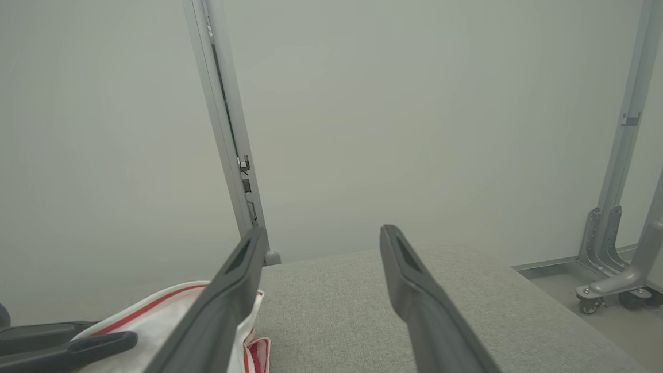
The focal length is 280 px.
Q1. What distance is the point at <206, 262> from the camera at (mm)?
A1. 728 millimetres.

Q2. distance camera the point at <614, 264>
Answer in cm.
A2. 84.7 centimetres.

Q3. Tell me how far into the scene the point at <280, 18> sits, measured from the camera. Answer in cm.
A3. 58.8 centimetres.

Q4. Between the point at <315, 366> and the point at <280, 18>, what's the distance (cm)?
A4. 61.8 centimetres.

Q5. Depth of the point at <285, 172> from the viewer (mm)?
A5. 697 millimetres.

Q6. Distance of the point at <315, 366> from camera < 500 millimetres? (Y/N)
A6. Y.

